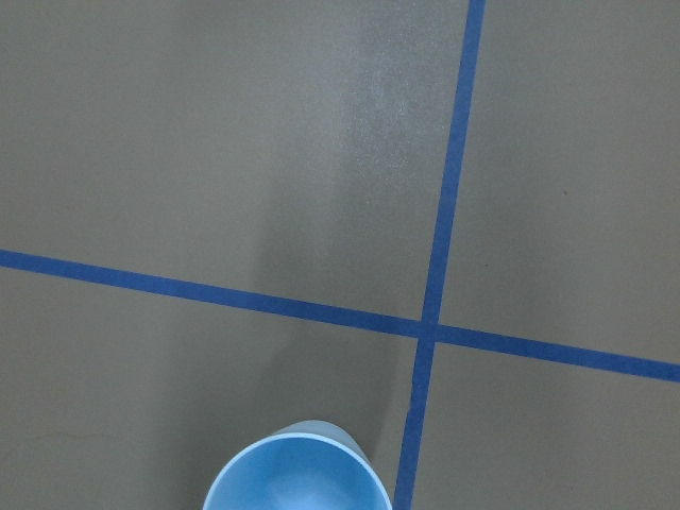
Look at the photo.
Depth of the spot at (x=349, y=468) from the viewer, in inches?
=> 10.4 in or so.
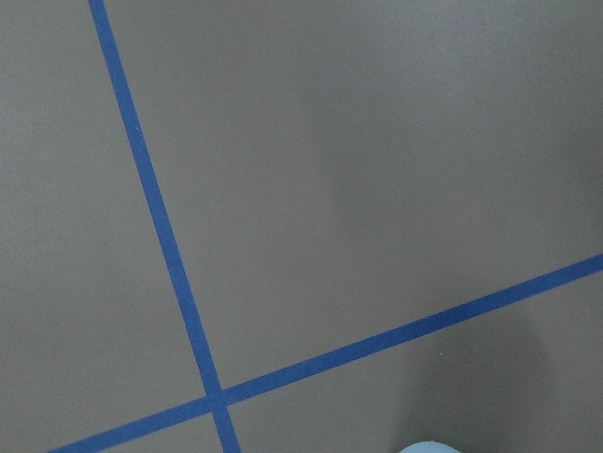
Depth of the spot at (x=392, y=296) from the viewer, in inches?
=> 11.1 in or so.
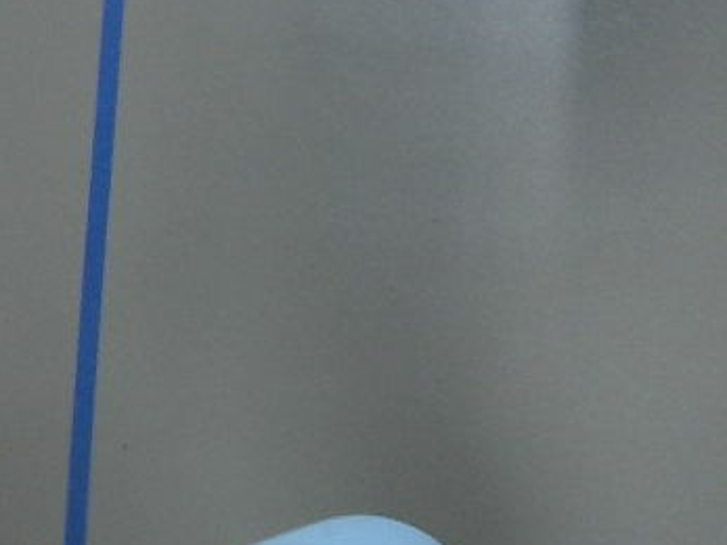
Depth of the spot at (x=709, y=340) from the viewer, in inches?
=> 15.9 in or so.
